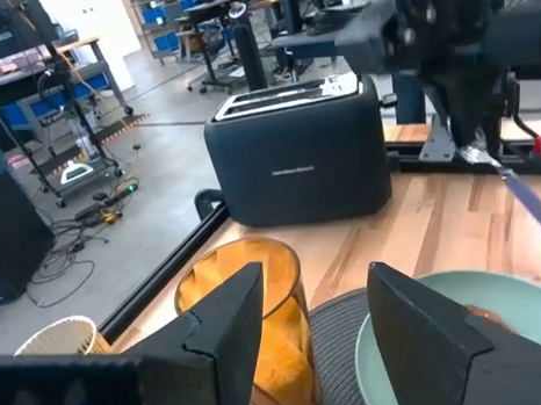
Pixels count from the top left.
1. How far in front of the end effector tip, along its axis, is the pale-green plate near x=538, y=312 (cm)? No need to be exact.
About 18 centimeters along the axis.
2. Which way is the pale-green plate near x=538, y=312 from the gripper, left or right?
Right, no doubt.
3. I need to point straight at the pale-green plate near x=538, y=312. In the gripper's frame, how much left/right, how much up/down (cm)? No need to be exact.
It's 22 centimeters right and 14 centimeters down.
